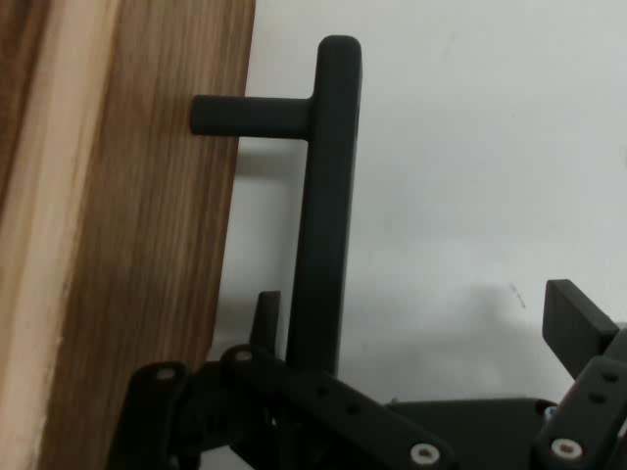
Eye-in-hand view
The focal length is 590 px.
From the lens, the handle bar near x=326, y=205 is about 17.9 cm away.
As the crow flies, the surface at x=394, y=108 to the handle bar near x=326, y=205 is 8.3 cm.
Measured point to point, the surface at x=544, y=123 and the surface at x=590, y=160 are 2.2 cm apart.
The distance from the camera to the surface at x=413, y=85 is 24.5 cm.
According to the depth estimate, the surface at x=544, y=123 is 23.2 cm from the camera.
